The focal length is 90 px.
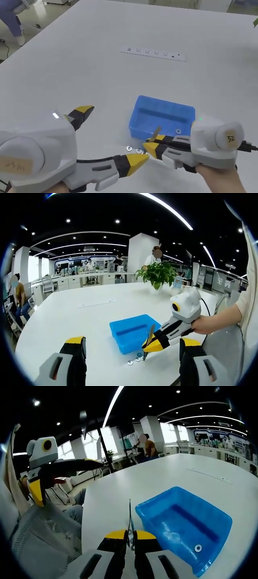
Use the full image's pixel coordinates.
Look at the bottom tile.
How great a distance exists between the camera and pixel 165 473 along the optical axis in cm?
42.0

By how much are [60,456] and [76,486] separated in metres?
1.788

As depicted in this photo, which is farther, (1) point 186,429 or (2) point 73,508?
(1) point 186,429

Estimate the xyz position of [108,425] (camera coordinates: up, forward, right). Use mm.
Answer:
(3184, 3281, -1062)

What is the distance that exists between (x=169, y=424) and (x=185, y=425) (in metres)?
1.592

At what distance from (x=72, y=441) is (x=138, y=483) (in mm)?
4424

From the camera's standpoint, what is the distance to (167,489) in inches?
11.33

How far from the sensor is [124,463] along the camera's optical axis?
252.0 cm

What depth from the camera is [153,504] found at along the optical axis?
0.584 feet

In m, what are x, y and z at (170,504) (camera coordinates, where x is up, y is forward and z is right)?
(-0.041, 0.197, 0.102)

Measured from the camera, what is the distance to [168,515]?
183 mm

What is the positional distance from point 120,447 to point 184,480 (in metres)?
4.182

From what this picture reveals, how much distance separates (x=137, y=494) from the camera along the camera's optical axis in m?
0.306

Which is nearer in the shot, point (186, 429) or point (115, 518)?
point (115, 518)

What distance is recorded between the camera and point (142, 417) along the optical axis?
2.880 meters

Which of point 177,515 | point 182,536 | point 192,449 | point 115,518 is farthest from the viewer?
point 192,449

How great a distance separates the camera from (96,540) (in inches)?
6.48

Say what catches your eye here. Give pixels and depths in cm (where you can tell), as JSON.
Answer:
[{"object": "mesh chair", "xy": [44, 543]}, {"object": "tweezers", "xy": [130, 519]}, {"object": "container", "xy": [177, 519], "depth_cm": 16.4}]
